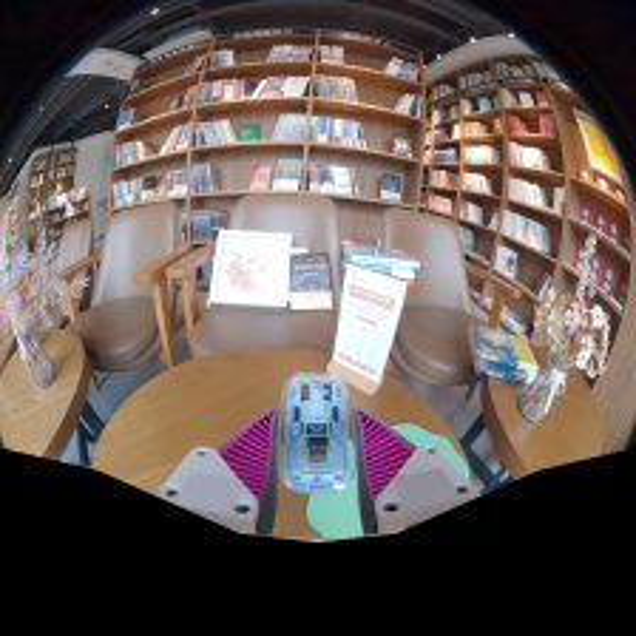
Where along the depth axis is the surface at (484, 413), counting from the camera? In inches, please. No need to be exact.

It's roughly 17 in from the lens.

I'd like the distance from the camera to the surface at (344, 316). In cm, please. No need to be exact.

It's about 43 cm away.

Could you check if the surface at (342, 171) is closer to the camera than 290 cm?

Yes

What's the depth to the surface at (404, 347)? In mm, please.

791 mm or so.

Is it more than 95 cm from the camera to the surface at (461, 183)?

Yes

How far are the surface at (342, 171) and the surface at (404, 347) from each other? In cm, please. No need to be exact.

I get 141 cm.

